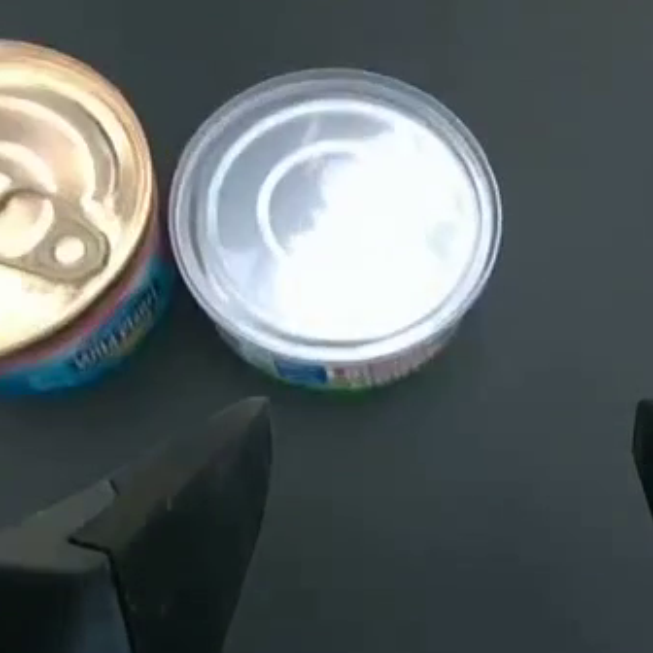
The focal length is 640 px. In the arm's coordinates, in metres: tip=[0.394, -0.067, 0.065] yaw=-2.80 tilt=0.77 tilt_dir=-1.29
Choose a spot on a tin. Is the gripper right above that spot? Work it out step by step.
Tin: at (337, 208)
Spot straight below the gripper: (424, 487)
Gap right in the picture ≈ -0.025 m
Gap up in the picture ≈ 0.062 m
Picture right, in the arm's axes = (cos(yaw), sin(yaw)) = (cos(-2.80), sin(-2.80)) = (-0.942, -0.335)
Picture up, in the arm's axes = (-sin(yaw), cos(yaw)) = (0.335, -0.942)
Move = gap right × picture right + gap up × picture up = -0.025 × (-0.942, -0.335) + 0.062 × (0.335, -0.942) = (0.044, -0.050) m
New position = tip + move = (0.394, -0.067) + (0.044, -0.050) = (0.438, -0.117) m
Distance to move = √(0.044² + (-0.050)²) = 0.067 m
Lined up (within 0.02 m)? 0.067 ≥ 0.02, so no
